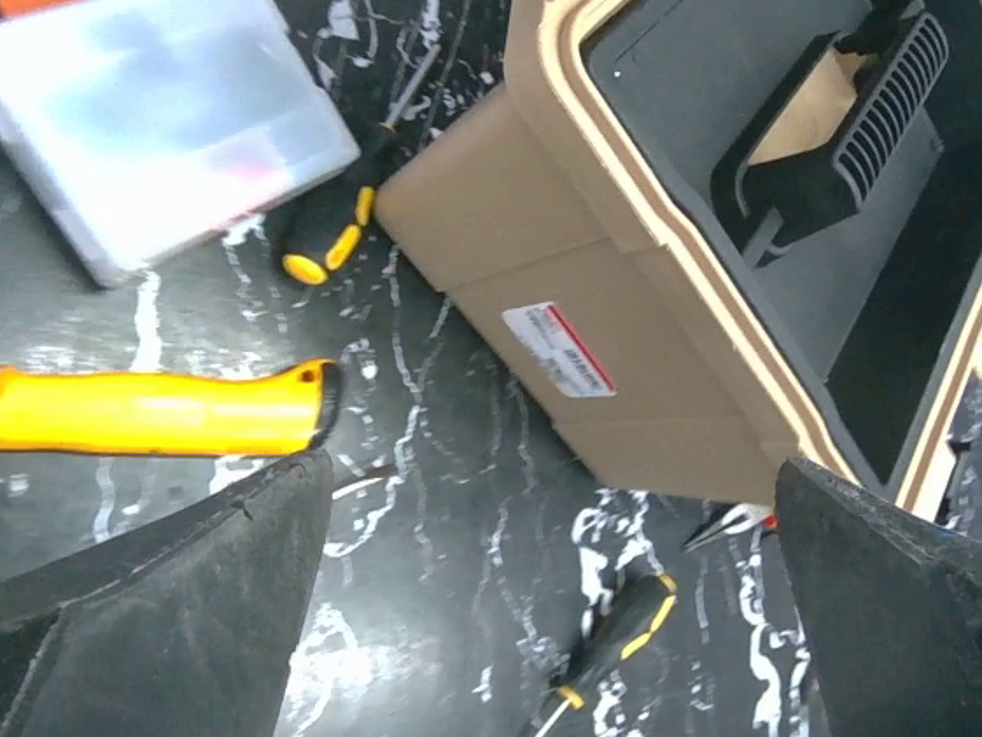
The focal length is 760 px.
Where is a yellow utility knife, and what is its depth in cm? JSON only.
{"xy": [21, 412], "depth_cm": 25.2}
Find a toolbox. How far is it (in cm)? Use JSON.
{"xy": [629, 219], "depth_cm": 22.7}
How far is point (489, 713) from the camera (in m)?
0.371
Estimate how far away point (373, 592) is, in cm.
34.0
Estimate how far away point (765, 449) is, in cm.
27.5
